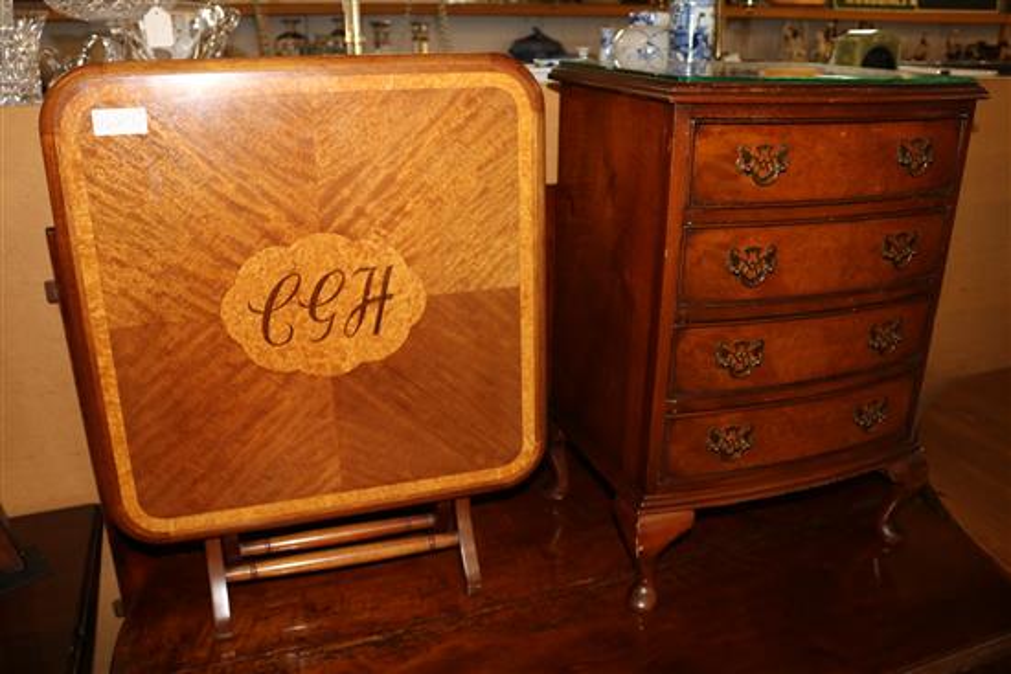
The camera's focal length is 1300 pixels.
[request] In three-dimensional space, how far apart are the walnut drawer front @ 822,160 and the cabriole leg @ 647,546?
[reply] approximately 0.54 meters
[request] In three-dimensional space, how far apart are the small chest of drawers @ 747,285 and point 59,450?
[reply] approximately 0.99 meters
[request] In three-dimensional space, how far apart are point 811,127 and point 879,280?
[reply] approximately 0.25 meters
